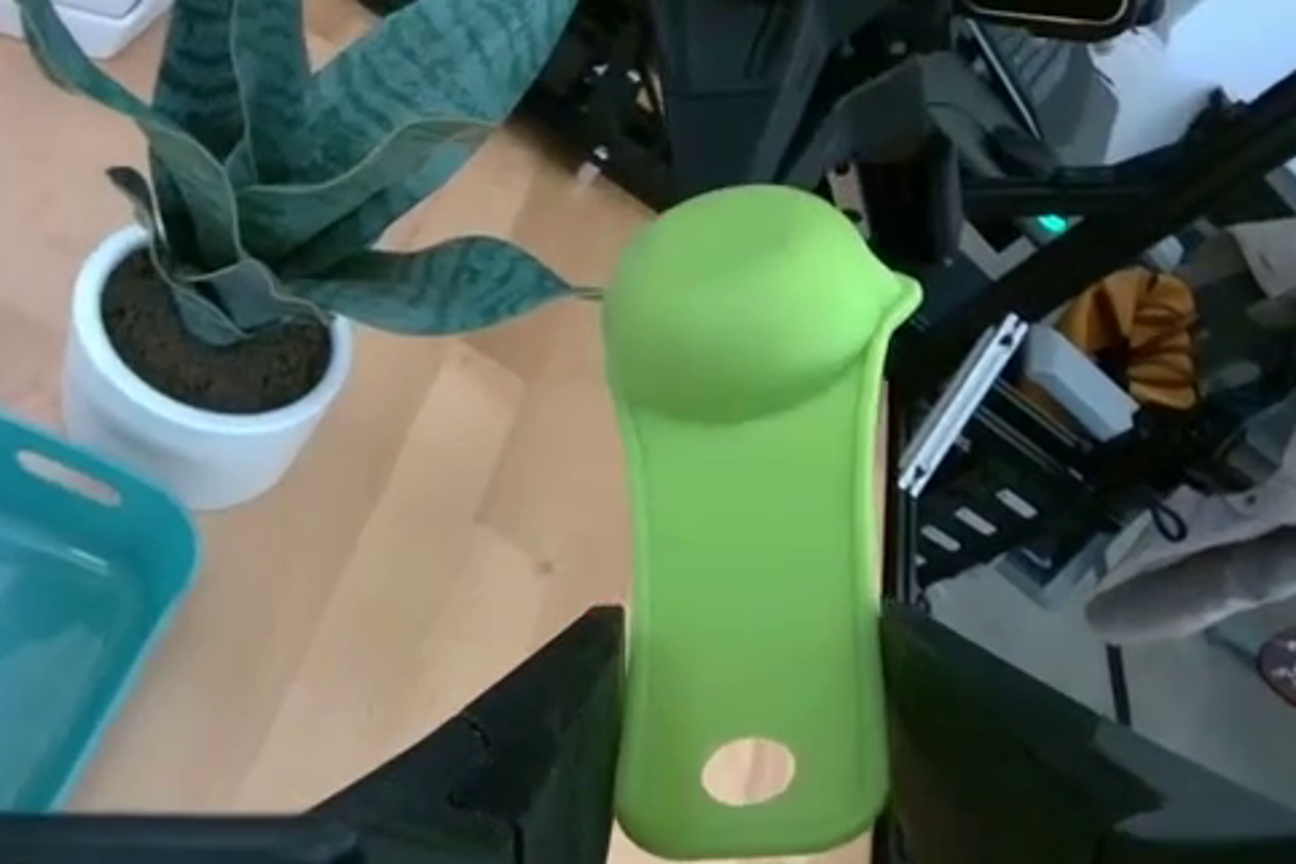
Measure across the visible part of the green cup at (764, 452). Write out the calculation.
Physical size ≈ 8.8 cm
Opposite edges: (757, 186), (775, 854)
Size in the image = √((775 - 757)² + (854 - 186)²) = 668 px
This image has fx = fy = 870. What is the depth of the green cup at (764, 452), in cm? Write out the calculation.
Depth = focal length · physical size / size in the image = 870 · 8.8 / 668 = 11.5 cm
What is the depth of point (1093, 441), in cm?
85.1
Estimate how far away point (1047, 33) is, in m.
0.229
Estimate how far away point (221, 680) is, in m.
0.346
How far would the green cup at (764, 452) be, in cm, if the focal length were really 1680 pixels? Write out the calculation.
Depth = focal length · physical size / size in the image = 1680 · 8.8 / 668 = 22.1 cm
